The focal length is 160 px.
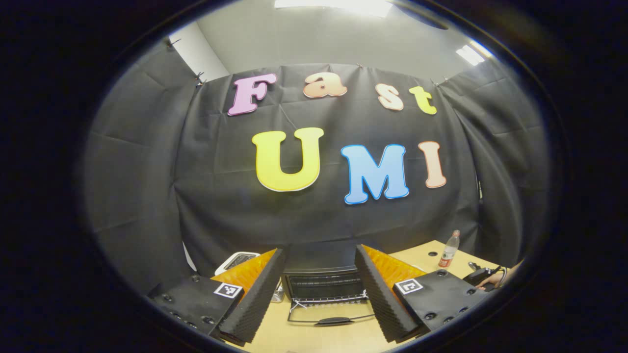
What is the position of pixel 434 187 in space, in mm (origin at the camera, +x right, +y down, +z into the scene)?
(728, 51, 745)

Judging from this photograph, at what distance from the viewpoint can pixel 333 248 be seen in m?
0.547

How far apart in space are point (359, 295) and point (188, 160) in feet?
3.553

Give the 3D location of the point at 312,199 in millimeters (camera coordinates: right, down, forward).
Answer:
(-11, 102, 724)

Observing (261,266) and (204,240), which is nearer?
(261,266)

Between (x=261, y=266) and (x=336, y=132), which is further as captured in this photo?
(x=336, y=132)

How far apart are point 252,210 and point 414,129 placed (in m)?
1.077

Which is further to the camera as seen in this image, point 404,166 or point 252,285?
point 404,166

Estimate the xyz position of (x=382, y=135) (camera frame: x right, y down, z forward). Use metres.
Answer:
(0.376, -0.284, 0.782)

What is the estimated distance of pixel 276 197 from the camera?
2.345ft

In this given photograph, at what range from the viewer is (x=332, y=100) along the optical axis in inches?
31.18

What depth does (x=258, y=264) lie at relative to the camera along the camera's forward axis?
0.354 feet

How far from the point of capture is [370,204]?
28.79 inches

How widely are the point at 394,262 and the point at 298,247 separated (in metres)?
0.548

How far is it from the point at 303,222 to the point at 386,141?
0.657m

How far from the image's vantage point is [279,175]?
71.9 centimetres

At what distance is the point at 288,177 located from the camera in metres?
0.721

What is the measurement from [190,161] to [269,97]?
62.1 centimetres

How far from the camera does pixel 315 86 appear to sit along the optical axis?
0.817m

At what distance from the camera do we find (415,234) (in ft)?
2.409

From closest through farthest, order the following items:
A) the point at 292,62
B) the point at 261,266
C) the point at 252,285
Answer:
the point at 252,285 → the point at 261,266 → the point at 292,62

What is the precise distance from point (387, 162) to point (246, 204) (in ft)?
2.467

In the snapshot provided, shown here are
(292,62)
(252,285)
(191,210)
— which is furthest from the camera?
(292,62)
